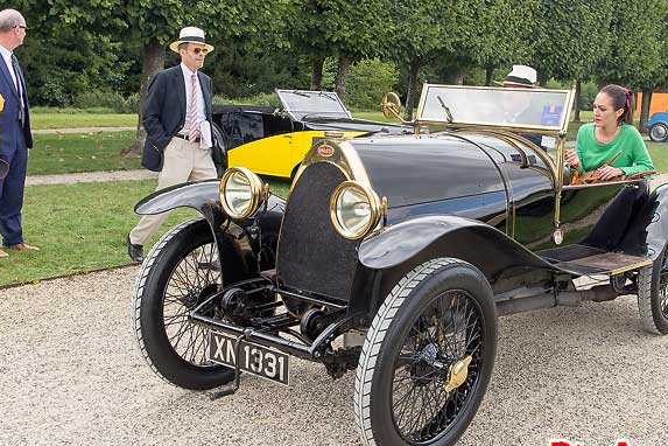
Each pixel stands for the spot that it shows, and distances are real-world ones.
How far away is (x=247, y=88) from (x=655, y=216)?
27624 mm

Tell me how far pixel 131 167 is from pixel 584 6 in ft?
47.1

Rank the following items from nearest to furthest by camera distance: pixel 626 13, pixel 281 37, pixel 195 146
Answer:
pixel 195 146
pixel 281 37
pixel 626 13

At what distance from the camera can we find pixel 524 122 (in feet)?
14.0

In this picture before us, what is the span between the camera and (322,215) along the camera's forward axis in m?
3.29

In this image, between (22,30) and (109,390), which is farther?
(22,30)

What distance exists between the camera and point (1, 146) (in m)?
5.60

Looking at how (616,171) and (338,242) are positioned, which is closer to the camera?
(338,242)

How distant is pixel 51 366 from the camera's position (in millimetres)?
3707

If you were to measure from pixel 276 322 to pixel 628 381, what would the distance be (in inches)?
71.7

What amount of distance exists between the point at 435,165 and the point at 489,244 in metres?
0.47

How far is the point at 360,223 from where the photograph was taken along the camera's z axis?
303cm

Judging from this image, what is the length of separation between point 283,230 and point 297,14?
10.0m

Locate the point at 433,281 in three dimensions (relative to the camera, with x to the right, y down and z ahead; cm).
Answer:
(37, 22, 280)

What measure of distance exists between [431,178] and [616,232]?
1.65m

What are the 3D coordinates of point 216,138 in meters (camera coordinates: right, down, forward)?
(-0.90, -0.65, 5.82)

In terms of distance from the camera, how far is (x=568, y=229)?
13.9ft

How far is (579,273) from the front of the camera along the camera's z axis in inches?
148

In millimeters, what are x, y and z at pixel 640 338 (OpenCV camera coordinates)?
(1840, 689, 4494)

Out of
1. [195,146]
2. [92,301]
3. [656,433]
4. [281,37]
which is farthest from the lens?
[281,37]

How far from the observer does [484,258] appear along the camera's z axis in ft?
11.0

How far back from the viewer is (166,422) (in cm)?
318

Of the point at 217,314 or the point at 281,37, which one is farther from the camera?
the point at 281,37
